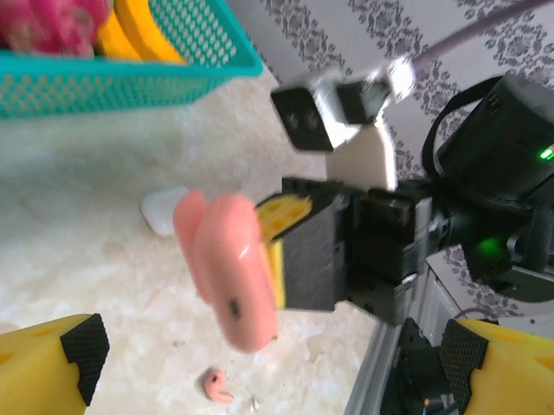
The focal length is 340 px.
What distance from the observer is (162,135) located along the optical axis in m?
0.400

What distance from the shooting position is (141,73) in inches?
10.67

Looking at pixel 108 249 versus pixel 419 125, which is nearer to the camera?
pixel 108 249

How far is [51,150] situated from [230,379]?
265 mm

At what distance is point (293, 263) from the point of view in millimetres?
161

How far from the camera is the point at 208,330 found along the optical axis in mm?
324

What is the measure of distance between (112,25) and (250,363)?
1.261 ft

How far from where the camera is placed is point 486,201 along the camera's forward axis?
0.661 ft

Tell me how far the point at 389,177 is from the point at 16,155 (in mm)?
292

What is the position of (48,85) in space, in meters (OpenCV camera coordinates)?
(-0.166, -0.093, 0.250)

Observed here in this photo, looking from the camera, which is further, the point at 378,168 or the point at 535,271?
the point at 535,271

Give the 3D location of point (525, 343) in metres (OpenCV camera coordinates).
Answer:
(0.055, 0.029, 0.073)

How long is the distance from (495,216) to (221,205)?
0.203m

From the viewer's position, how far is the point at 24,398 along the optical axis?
6.5 centimetres

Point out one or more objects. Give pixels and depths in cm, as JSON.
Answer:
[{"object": "case", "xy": [229, 272], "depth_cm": 11.2}]

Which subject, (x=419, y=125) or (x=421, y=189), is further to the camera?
(x=419, y=125)

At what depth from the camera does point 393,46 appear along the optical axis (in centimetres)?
62.7

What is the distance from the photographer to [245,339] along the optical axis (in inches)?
4.80
